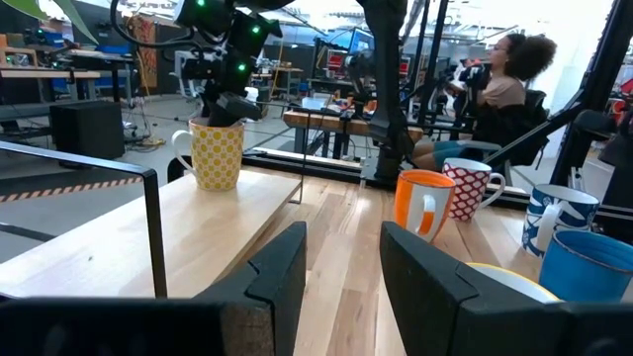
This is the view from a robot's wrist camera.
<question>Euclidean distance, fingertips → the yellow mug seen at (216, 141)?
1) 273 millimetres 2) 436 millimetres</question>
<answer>2</answer>
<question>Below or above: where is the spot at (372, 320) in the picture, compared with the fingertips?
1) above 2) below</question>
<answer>2</answer>
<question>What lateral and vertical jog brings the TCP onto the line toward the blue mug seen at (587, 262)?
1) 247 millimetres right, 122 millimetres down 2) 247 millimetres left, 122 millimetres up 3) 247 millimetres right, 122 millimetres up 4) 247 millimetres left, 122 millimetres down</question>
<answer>1</answer>
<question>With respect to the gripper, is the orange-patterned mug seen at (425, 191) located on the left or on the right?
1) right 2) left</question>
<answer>1</answer>
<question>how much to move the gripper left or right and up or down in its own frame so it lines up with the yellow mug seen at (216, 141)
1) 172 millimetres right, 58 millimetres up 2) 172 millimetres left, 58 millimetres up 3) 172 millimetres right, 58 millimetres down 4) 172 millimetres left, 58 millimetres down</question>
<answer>4</answer>
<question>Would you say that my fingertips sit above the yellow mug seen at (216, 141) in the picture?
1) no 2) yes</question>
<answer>1</answer>
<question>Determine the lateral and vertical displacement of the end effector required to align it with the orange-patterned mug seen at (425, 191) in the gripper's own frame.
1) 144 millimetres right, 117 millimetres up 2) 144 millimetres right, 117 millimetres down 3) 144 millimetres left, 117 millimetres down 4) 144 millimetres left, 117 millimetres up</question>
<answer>2</answer>
